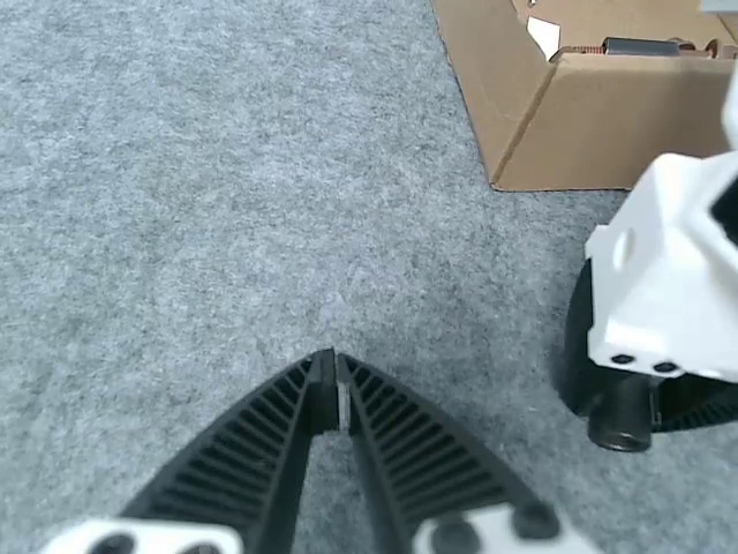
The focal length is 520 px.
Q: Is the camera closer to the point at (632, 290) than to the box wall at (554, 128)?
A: yep
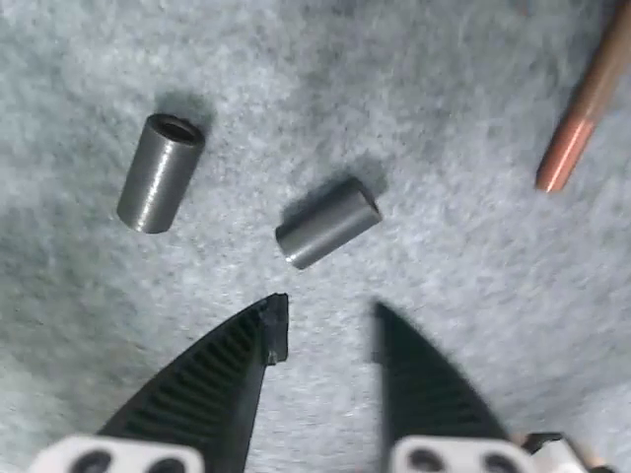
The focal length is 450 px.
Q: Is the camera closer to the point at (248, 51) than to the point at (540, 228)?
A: yep
